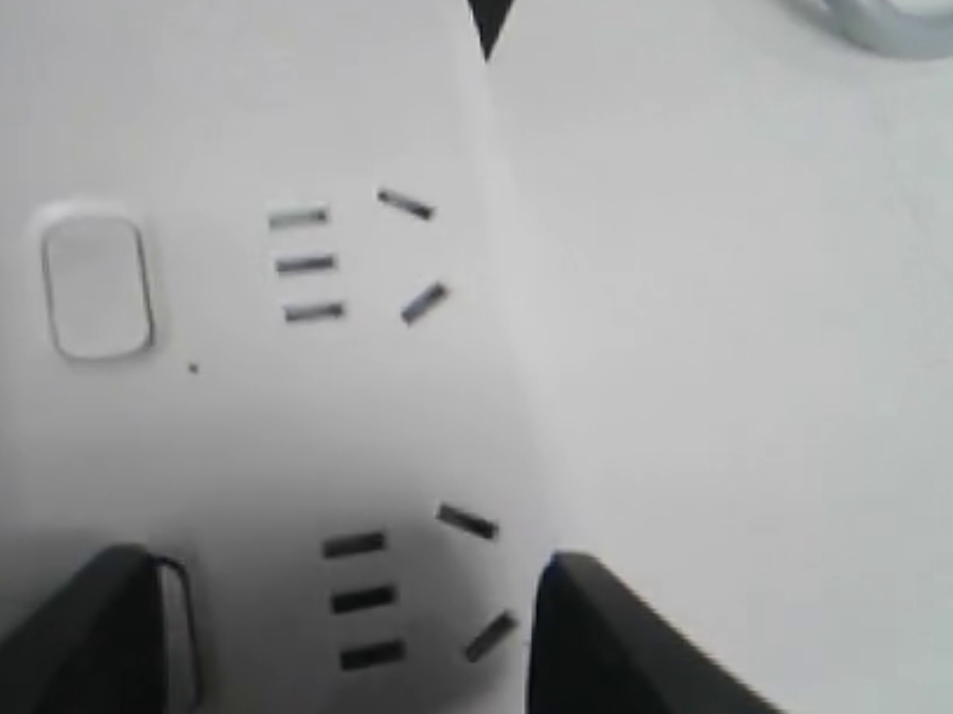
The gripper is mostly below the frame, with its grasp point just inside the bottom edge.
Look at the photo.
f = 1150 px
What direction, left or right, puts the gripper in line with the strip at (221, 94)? Left, judging by the image.
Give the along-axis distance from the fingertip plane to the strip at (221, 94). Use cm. The strip at (221, 94): 4.3 cm.
